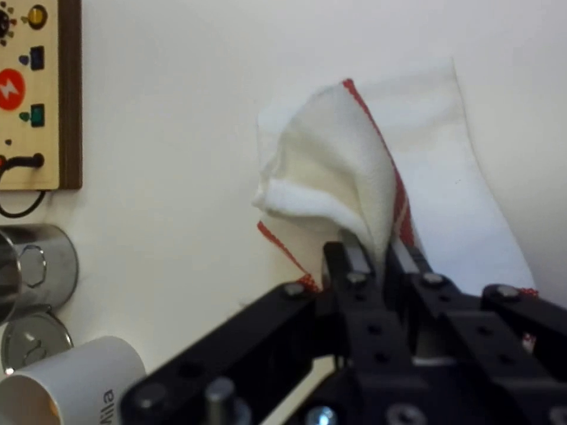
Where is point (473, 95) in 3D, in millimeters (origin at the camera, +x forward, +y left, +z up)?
(308, -135, 84)

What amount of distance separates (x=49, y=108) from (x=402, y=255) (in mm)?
379

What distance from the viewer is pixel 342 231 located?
171 mm

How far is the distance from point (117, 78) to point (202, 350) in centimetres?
38.4

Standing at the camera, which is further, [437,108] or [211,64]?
[211,64]

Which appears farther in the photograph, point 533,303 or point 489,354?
point 533,303

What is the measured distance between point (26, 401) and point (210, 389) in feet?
1.233

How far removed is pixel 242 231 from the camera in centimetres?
37.3

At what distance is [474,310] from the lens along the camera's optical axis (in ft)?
0.367

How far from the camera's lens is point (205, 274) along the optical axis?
0.386 meters

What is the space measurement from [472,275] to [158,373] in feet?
0.809

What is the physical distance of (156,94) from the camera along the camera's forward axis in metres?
0.401

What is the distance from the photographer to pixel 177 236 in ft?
1.297

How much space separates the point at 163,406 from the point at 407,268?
0.288ft

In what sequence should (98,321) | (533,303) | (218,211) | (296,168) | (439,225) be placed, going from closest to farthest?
(533,303)
(296,168)
(439,225)
(218,211)
(98,321)

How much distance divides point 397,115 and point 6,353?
0.454 m

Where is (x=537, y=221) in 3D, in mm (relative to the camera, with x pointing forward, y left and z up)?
(296, -174, -6)

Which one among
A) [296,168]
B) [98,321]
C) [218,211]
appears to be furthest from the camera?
[98,321]

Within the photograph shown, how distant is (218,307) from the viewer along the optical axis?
382 millimetres

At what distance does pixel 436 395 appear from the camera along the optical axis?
0.084 meters

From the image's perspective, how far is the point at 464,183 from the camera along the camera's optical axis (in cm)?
30.2

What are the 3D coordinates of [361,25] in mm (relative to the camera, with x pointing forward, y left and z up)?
(328, -59, 142)
